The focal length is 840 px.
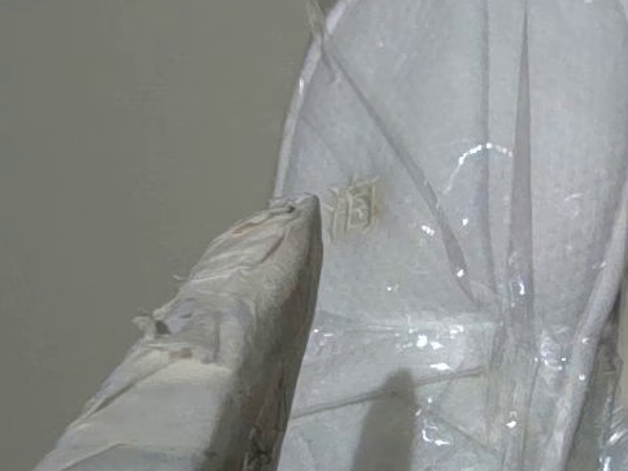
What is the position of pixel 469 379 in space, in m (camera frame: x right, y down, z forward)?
(0.045, 0.042, 0.237)

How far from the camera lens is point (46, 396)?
11.38 inches

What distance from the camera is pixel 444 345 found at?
245 millimetres

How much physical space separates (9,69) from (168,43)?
6.2 cm

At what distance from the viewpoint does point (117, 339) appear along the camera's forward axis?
288 mm

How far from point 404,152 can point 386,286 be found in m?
0.043

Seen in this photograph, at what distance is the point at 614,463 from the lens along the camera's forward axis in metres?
0.225

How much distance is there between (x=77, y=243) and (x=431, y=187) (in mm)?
125

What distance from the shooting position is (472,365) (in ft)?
0.781

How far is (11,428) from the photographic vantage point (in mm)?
289

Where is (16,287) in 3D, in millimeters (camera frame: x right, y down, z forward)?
(-96, 18, 308)

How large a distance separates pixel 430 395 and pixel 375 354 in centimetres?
2.2

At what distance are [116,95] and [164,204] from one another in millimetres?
50

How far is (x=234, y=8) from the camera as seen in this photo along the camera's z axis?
12.80 inches

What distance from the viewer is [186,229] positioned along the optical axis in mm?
295

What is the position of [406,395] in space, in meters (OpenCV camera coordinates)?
(0.027, 0.047, 0.243)

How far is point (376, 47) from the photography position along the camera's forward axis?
0.918ft

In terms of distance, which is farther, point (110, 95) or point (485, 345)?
point (110, 95)

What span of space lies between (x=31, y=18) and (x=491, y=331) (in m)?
0.221
